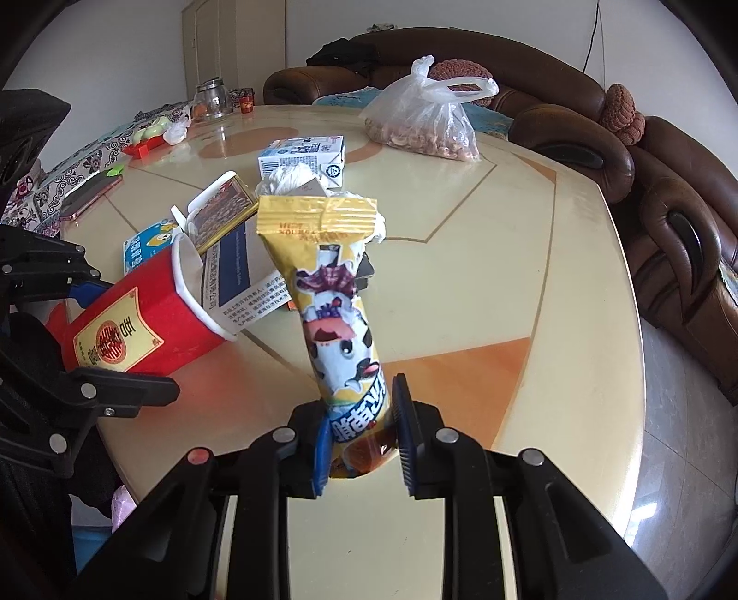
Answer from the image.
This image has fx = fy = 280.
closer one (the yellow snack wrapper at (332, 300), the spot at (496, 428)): yellow snack wrapper at (332, 300)
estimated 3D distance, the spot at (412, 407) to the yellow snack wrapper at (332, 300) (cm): 4.5
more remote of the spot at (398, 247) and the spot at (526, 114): spot at (526, 114)
